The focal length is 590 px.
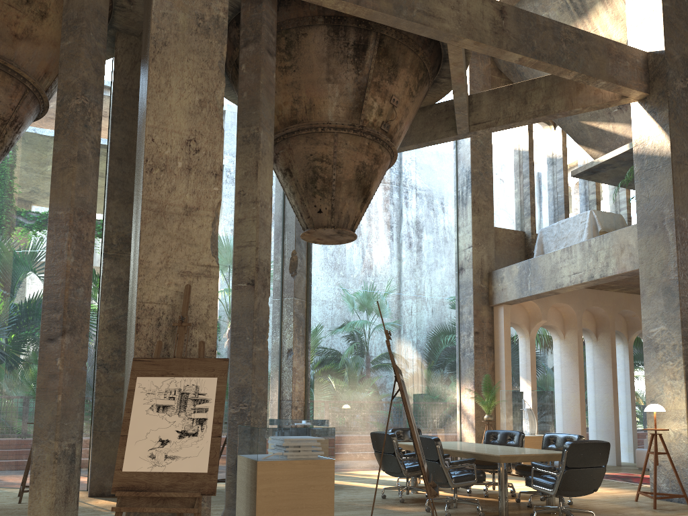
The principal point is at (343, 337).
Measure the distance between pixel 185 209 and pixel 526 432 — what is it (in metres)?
44.4

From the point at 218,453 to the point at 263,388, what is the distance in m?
2.50

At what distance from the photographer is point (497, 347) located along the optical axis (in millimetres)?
12112

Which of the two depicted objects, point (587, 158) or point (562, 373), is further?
point (587, 158)

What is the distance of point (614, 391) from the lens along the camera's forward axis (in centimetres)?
1298

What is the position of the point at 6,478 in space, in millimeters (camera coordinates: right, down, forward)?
(-18064, 7501, 31591)

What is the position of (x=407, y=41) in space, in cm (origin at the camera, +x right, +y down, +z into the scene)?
(84, -391, 779)

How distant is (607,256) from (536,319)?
317 cm

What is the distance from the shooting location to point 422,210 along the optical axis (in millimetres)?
55796

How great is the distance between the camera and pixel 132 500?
12.7 ft

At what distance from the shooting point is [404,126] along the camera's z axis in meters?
8.51

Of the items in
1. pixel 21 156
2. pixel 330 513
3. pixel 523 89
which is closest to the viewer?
pixel 330 513

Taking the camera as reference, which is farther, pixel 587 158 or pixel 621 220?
pixel 587 158

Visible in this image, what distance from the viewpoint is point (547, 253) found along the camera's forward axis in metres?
10.8

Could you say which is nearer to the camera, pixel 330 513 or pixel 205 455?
pixel 205 455

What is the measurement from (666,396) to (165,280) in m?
6.75

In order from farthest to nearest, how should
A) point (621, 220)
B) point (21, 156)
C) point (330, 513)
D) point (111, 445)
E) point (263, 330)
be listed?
point (21, 156), point (621, 220), point (111, 445), point (263, 330), point (330, 513)

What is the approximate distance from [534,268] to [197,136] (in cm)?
783

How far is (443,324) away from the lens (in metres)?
56.4

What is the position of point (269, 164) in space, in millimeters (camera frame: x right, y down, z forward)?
(-851, -1981, 6767)

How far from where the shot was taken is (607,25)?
10.9 m

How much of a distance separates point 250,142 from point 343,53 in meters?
1.99

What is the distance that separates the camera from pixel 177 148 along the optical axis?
188 inches
